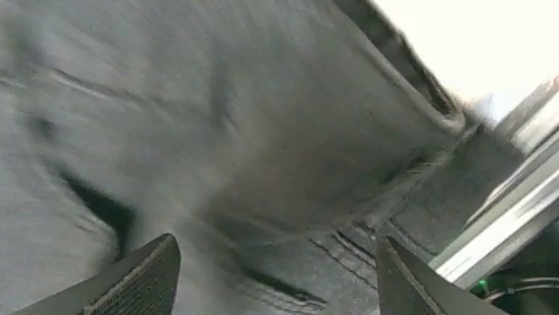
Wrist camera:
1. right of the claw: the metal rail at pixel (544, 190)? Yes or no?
yes
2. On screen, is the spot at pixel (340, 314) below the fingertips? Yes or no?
yes
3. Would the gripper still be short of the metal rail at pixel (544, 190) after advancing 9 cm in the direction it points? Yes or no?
no
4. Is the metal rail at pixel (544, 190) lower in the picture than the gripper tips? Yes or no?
no
